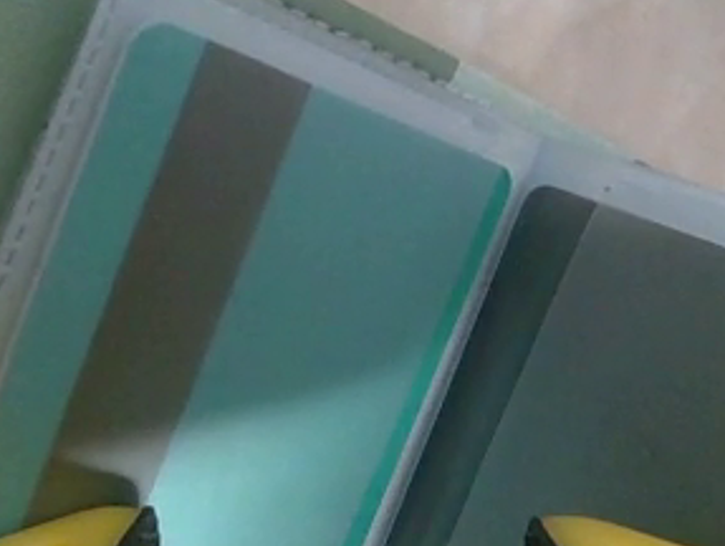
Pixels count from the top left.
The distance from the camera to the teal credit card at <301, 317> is 4 inches.
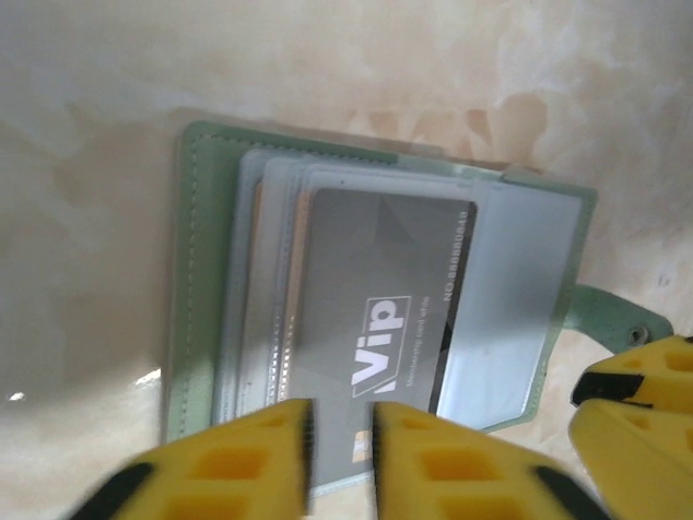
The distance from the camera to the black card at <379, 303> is 5 inches.
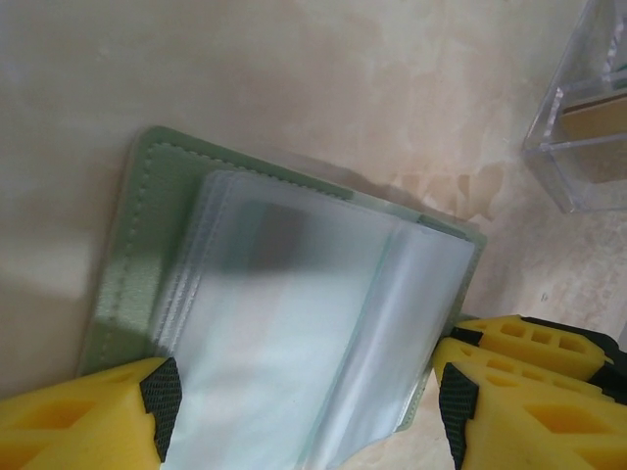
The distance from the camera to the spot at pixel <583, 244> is 12 inches.
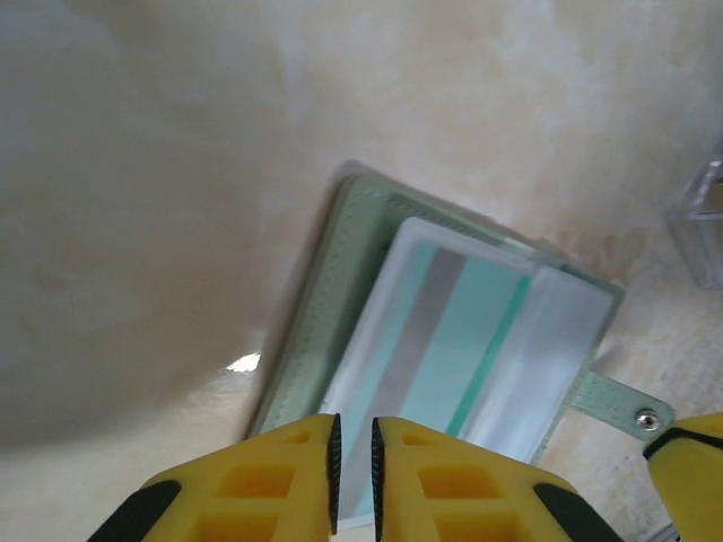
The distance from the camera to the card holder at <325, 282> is 4 inches.
